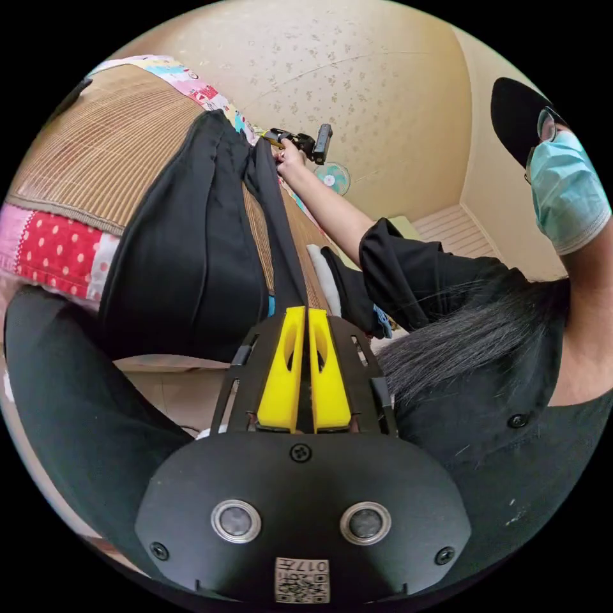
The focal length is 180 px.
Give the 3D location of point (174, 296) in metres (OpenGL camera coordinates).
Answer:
(-0.187, 0.023, -0.208)

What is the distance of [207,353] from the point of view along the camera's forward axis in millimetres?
302

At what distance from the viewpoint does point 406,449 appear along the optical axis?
0.045 meters

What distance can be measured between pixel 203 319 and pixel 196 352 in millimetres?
82

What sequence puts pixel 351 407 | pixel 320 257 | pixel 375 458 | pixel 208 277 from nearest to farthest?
pixel 375 458 → pixel 351 407 → pixel 208 277 → pixel 320 257

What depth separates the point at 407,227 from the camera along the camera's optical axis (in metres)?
2.454

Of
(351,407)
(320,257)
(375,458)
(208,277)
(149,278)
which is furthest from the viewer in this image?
(320,257)

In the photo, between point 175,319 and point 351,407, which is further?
point 175,319

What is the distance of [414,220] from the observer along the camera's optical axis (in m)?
2.714

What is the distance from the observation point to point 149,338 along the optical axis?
0.206 m

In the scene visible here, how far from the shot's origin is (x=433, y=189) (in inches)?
81.82

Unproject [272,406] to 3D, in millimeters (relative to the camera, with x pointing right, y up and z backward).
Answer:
(-15, -37, -65)

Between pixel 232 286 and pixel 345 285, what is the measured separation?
24.95 inches

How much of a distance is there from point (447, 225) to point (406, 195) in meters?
1.054

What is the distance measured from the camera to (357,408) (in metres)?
0.065

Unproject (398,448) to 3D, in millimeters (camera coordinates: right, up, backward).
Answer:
(30, -45, -45)

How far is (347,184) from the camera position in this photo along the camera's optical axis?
1.564 m

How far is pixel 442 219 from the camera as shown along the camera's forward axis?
2.481 metres

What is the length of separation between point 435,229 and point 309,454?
367.5 cm

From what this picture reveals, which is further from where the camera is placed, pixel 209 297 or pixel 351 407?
pixel 209 297

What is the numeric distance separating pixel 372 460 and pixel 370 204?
2.911 metres

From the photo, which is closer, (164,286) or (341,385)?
(341,385)

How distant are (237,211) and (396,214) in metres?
3.068
